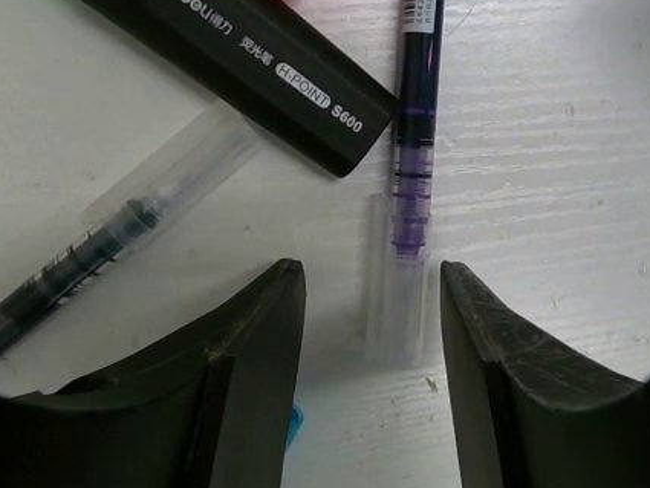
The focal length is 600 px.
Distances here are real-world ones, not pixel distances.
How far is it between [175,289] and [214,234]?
0.017 meters

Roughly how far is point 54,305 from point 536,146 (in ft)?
0.409

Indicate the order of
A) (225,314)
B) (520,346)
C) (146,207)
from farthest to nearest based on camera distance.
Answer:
(146,207) → (225,314) → (520,346)

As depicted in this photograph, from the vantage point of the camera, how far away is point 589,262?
0.515 ft

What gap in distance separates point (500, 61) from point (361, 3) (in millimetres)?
38

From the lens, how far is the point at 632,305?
16.0 cm

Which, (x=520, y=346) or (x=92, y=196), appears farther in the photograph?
(x=92, y=196)

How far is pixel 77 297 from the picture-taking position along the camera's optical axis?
0.501 ft

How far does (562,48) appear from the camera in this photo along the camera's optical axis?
0.145 meters

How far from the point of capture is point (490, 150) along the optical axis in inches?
5.90

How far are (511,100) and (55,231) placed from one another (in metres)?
0.116

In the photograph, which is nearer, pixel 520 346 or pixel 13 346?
pixel 520 346

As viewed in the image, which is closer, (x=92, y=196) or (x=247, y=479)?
(x=247, y=479)

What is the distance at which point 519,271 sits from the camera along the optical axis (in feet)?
0.514

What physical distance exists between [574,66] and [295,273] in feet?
0.290

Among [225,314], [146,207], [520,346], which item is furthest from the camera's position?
[146,207]

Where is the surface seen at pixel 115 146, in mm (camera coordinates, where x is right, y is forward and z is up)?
(-49, 147, 23)

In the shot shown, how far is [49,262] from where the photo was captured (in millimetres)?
150

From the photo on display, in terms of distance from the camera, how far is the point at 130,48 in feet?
0.467

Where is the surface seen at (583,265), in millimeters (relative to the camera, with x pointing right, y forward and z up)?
(70, 157, -6)

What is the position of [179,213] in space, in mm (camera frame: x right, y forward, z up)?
(-35, 149, 8)

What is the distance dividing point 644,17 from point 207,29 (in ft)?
0.362

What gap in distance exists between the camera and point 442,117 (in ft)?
0.485
